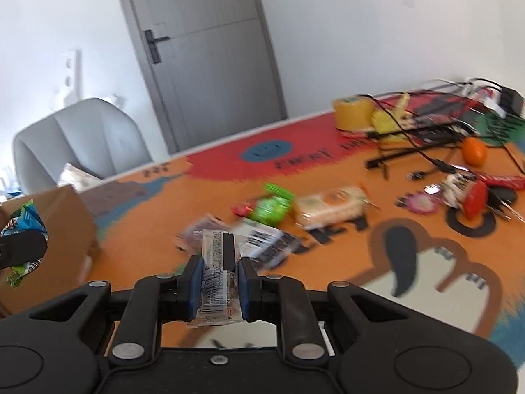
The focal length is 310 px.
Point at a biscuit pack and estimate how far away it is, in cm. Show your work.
Pixel: (332, 206)
Edge pixels: (328, 191), (336, 224)
Size in the image = √((336 − 328)² + (224 − 191)²) = 34 px
Actual size ≈ 3.8 cm
Depth = focal length × actual size ÷ size in the image = 310 × 3.8 ÷ 34 = 34.6 cm
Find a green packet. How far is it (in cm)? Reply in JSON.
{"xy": [272, 206], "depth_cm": 34.1}
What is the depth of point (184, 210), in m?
0.446
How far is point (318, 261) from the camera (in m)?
0.287
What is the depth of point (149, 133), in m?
2.061
